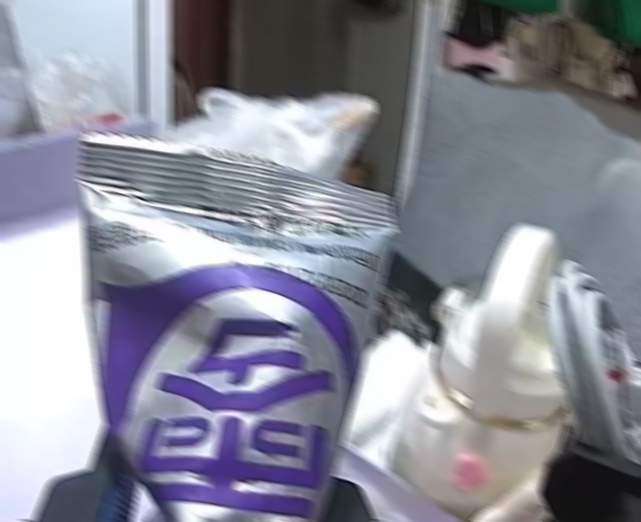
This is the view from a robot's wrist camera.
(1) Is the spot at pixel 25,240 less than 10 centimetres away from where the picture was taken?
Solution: No.
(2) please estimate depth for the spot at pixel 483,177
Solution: 87.5 centimetres.
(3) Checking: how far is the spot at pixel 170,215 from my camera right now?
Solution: 9.7 centimetres.
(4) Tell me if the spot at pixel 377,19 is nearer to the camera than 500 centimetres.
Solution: Yes.
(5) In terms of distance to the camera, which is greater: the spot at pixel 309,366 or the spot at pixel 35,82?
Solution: The spot at pixel 35,82.
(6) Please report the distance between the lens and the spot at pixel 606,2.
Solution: 195.6 centimetres.
